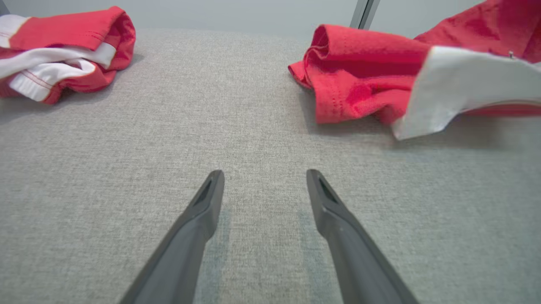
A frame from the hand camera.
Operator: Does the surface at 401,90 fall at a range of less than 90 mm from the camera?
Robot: no
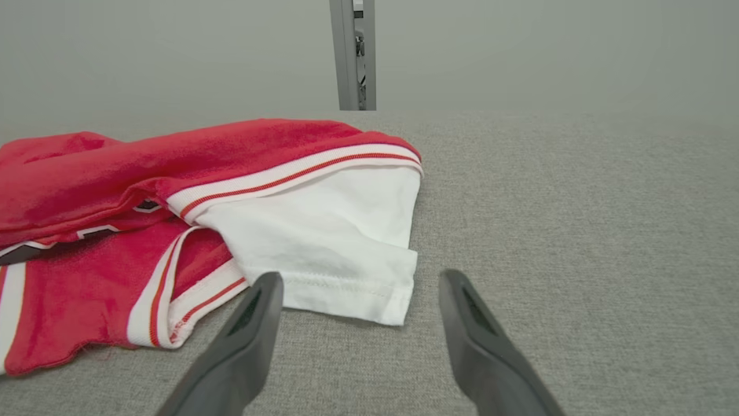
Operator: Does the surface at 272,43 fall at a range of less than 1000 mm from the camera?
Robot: yes
